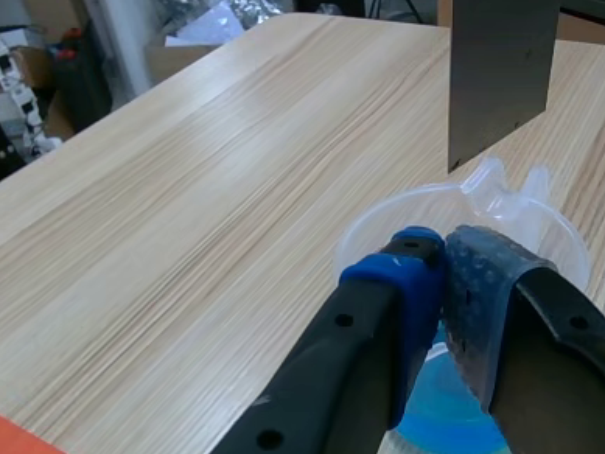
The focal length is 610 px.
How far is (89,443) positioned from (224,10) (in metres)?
2.20

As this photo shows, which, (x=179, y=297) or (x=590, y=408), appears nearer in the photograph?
(x=590, y=408)

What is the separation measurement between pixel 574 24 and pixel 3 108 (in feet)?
5.63

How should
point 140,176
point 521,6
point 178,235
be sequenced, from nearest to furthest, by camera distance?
point 521,6 < point 178,235 < point 140,176

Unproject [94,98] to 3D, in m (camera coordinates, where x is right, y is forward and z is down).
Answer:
(-0.723, 2.292, -0.449)

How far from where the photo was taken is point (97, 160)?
1.661ft

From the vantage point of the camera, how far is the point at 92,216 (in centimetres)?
44.2

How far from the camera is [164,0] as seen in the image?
8.222ft

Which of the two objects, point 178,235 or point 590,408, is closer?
point 590,408

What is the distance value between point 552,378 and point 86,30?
2.59 metres

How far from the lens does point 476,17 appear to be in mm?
140

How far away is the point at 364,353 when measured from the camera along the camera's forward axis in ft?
0.28

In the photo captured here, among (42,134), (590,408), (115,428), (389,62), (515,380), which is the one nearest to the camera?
(590,408)

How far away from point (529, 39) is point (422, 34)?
19.56 inches

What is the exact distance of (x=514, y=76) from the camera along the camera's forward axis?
0.16 meters

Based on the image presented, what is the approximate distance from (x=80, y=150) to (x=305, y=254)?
0.818 ft

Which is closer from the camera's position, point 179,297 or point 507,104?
point 507,104

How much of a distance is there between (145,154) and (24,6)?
219.1 centimetres

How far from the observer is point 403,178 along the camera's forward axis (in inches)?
16.67

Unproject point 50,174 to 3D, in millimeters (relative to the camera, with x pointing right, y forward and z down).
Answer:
(-190, 498, -39)

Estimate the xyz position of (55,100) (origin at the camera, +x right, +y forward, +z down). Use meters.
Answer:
(-0.820, 2.200, -0.422)

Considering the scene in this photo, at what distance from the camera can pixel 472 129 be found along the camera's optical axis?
15.8 centimetres

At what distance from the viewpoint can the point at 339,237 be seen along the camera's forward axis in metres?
0.38
